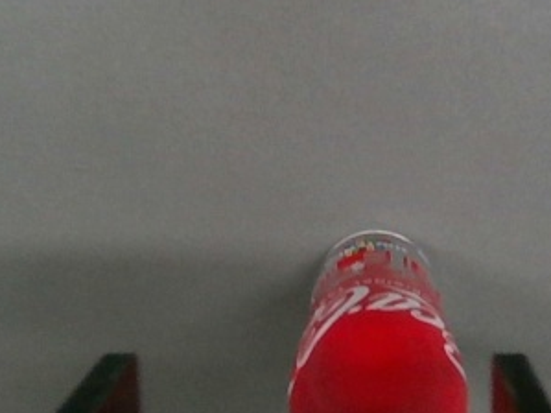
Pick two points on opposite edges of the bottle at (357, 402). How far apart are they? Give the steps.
Actual size ≈ 4.7 cm
Edge pixels: (290, 402), (467, 402)
Apparent size = 467 − 290 = 177 px
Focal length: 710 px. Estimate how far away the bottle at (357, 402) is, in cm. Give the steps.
Depth = focal length × actual size / apparent size = 710 × 4.7 / 177 = 18.9 cm
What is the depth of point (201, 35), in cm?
30.4
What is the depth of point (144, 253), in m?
0.312
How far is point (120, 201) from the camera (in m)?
0.310
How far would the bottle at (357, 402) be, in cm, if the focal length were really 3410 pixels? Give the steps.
Depth = focal length × actual size / apparent size = 3410 × 4.7 / 177 = 90.5 cm
